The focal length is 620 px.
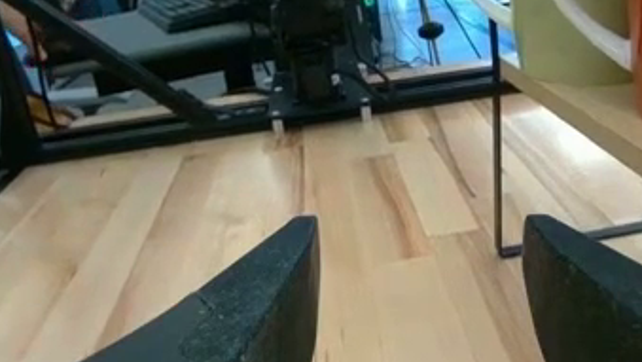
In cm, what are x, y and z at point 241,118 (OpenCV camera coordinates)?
(-9.6, -7.8, 76.0)

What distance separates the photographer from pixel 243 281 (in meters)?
0.08

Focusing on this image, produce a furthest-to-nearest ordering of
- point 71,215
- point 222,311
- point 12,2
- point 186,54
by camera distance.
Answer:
1. point 186,54
2. point 12,2
3. point 71,215
4. point 222,311

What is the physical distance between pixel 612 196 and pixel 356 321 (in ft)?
0.80

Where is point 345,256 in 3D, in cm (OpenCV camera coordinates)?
(1.9, 5.6, 46.8)

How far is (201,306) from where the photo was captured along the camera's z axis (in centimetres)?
7.4

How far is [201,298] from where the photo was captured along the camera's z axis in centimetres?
7.6

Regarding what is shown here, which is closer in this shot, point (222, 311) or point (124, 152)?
point (222, 311)

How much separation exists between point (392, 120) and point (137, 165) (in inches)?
11.82

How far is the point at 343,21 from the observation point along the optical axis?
71.4 cm

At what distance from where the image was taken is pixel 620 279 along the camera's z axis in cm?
7.7

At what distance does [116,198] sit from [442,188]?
1.081 ft

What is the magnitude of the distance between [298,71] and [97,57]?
0.23 metres

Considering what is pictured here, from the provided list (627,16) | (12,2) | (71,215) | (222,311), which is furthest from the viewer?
(12,2)

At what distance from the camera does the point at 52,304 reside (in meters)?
0.47

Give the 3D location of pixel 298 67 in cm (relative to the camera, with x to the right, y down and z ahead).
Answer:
(-2.7, -13.8, 73.8)

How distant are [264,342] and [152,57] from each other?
1055 millimetres

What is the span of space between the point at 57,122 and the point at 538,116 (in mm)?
622

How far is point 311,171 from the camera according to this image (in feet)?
2.05

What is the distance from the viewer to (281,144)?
70.8cm

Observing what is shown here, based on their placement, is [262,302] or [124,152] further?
[124,152]

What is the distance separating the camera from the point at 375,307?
404 mm
